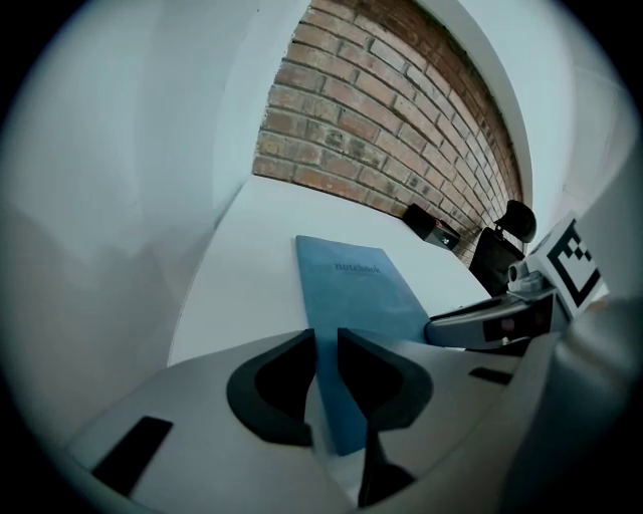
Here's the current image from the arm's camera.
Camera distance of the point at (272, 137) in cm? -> 30.3 centimeters.
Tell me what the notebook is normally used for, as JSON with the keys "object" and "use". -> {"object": "notebook", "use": "writing notes"}
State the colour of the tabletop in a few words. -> White.
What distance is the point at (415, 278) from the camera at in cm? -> 24.5 centimeters.
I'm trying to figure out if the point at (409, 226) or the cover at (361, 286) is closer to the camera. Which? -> The cover at (361, 286).
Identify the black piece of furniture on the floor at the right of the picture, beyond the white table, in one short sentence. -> It is a black chair.
